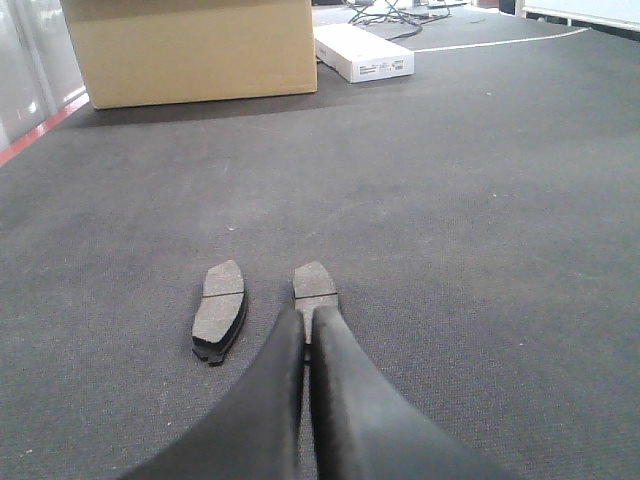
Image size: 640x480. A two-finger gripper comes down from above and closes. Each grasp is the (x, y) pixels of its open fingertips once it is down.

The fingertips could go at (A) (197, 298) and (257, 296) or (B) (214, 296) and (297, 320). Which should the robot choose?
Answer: A

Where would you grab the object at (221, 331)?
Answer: [[189, 310], [260, 304]]

